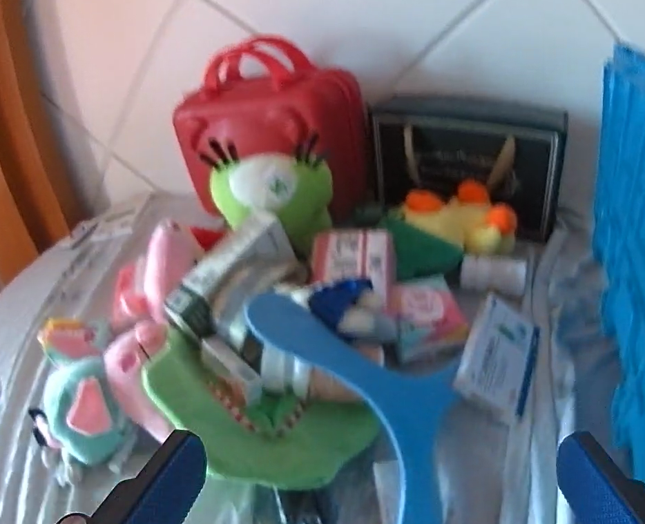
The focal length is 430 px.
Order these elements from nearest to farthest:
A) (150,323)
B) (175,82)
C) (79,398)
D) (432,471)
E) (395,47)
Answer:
(432,471) → (79,398) → (150,323) → (395,47) → (175,82)

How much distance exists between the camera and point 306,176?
440 mm

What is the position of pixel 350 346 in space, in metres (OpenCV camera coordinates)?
(0.021, 0.064, 0.316)

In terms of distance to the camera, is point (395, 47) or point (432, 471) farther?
point (395, 47)

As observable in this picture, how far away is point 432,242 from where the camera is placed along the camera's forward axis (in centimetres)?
45.9

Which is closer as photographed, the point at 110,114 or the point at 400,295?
the point at 400,295

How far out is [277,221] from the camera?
0.41m

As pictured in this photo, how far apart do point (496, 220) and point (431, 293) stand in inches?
4.94

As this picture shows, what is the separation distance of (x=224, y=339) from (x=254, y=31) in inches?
22.43

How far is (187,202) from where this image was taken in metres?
0.87

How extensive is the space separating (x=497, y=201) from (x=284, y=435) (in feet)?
1.37

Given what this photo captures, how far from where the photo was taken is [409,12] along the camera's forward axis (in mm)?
580

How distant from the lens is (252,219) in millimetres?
410

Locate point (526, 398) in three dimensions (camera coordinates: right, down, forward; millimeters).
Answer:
(180, 119, 332)

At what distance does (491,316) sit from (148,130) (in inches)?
31.05

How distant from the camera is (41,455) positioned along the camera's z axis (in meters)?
0.38

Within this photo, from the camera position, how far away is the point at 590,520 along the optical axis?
0.238 feet

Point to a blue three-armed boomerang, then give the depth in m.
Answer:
[391, 391], 0.301 m
